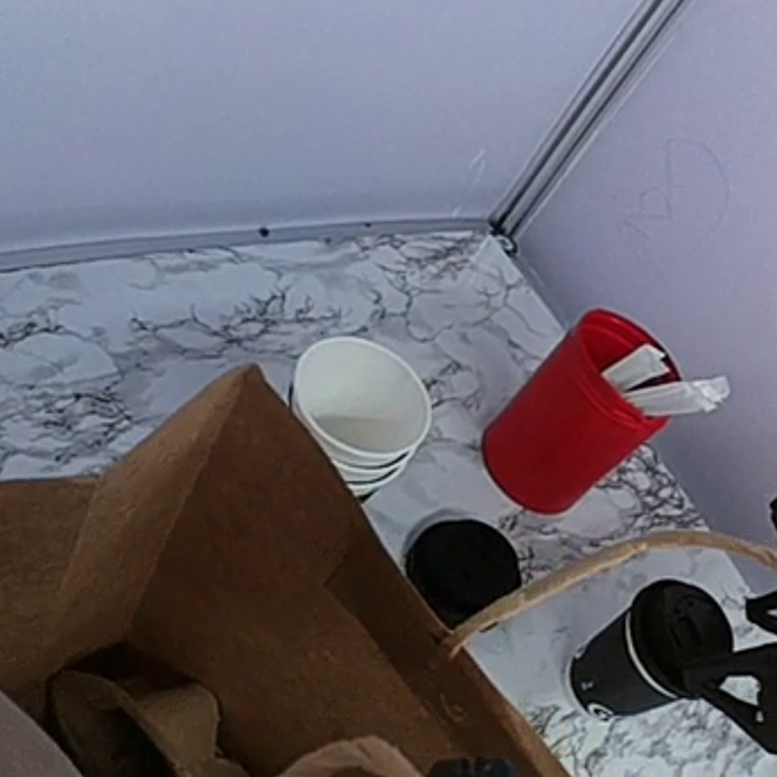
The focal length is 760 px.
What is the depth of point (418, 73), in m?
0.68
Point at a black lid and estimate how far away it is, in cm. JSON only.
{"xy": [681, 624], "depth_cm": 48.6}
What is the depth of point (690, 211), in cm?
79.6
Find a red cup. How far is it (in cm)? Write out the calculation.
Position in the image: (570, 428)
Endpoints: (535, 371), (621, 458)
Size in pixels = √((621 - 535)² + (458 - 371)²) = 122 px
Physical size ≈ 9.8 cm
Distance from the camera = focal length × physical size / size in pixels = 760 × 9.8 / 122 = 61.0 cm
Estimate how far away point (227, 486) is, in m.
0.25
